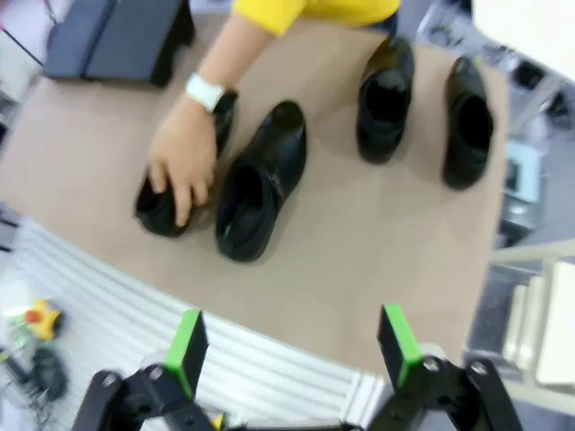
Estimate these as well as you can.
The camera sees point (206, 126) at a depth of 17.1 inches.
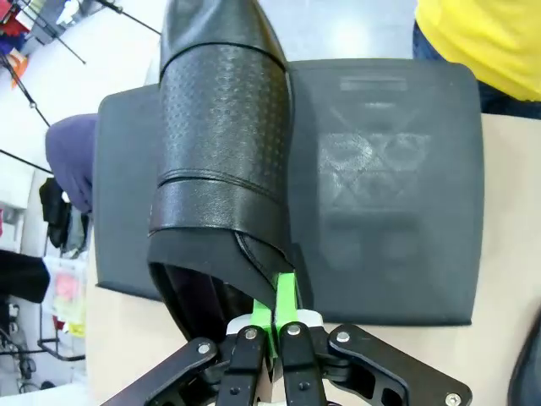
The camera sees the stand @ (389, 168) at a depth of 10.3 inches.
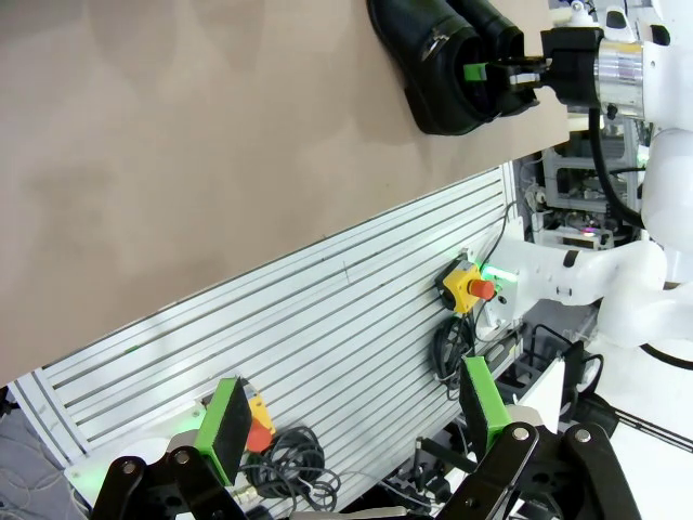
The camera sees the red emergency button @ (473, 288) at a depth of 28.9 inches.
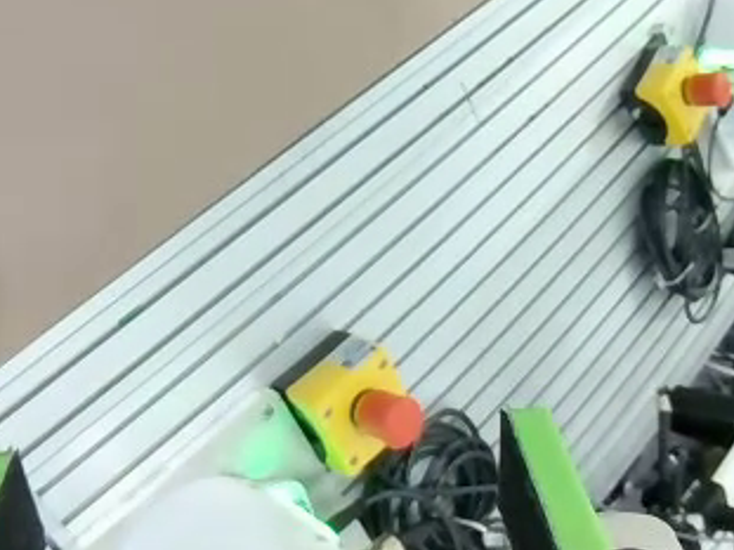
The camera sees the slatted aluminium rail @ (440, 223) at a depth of 28.7 inches.
